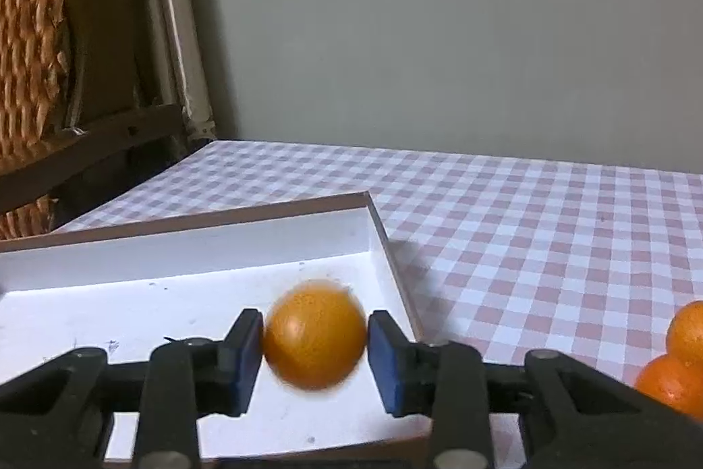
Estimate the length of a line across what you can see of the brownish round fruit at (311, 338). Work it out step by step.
Physical span ≈ 3.0 cm
Endpoints: (273, 369), (356, 303)
Span in the image = √((356 - 273)² + (369 - 303)²) = 106 px
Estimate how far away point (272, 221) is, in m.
0.338
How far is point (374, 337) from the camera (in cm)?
12.3
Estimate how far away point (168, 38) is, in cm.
68.7
